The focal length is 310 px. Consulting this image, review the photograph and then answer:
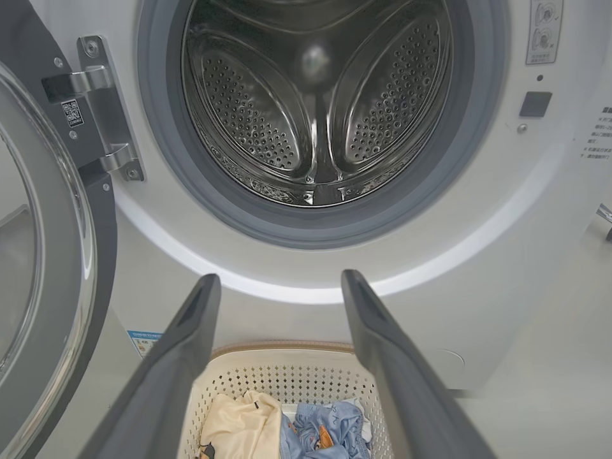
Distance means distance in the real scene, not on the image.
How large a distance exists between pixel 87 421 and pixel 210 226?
0.416 meters

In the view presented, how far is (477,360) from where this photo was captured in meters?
0.478

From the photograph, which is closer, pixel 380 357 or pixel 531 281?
pixel 380 357

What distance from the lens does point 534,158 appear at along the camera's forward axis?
32.7cm

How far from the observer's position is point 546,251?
369mm

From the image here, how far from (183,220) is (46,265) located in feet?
0.637

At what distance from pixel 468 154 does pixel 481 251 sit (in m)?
0.112

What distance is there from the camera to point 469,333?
0.443 meters

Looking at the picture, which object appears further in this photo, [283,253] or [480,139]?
[283,253]

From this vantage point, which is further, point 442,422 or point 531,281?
point 531,281

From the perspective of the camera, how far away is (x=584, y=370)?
0.595m

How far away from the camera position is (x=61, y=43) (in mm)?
262

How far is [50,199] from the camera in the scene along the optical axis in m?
0.180

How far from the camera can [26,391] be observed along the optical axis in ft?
0.496

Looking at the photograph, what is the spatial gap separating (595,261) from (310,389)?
33.77 inches

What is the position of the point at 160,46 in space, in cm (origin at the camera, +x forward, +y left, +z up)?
(27.5, 13.1, 16.5)

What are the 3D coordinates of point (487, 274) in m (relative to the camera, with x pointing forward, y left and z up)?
(0.388, -0.212, -0.053)
